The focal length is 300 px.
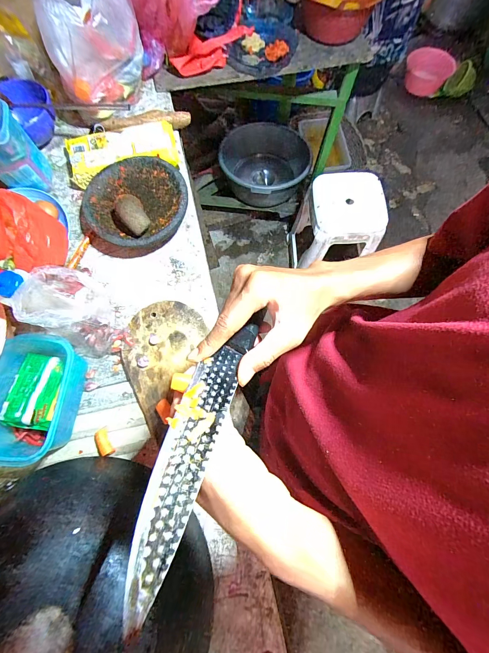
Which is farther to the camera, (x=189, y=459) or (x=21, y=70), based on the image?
(x=21, y=70)

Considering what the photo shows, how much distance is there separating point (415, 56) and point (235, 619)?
2.72m

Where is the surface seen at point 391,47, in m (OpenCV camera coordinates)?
(0.785, -1.492, 1.584)

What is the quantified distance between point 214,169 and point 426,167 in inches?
50.96

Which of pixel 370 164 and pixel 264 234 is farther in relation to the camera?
pixel 370 164

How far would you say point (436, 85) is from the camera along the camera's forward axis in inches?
80.02

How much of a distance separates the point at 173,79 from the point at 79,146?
328 mm

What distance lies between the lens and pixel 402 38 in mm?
1581

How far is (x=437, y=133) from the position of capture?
6.208 feet

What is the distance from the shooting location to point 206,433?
0.21 m

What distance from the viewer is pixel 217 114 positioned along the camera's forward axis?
5.231 feet

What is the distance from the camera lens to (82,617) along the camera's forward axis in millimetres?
328

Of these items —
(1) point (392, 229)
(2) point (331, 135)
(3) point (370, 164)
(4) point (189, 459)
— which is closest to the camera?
(4) point (189, 459)

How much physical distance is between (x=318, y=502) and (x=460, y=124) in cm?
252.3

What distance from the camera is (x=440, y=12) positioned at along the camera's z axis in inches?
67.24

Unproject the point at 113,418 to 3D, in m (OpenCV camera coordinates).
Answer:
(-0.238, 0.167, 0.539)

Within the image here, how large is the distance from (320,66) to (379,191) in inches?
19.48

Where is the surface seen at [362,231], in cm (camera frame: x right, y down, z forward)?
(45.0, -36.4, 112.9)

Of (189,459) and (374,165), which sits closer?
(189,459)

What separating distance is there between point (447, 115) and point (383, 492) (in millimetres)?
2619

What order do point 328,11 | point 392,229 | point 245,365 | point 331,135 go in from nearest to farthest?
point 245,365, point 328,11, point 331,135, point 392,229

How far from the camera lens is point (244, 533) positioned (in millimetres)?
205

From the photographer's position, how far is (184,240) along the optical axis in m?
0.64
